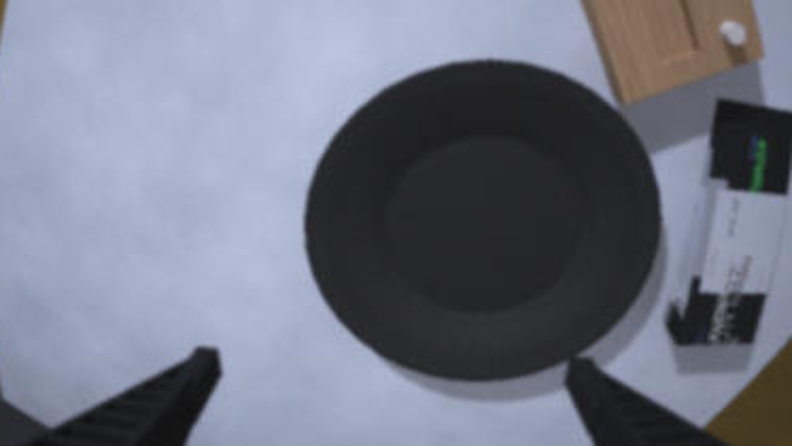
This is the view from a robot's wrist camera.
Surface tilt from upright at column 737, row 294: 80 deg
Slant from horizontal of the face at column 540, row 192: 0 deg
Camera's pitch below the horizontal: 63 deg
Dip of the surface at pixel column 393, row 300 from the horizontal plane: 24 deg
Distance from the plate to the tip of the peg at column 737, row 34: 8 mm
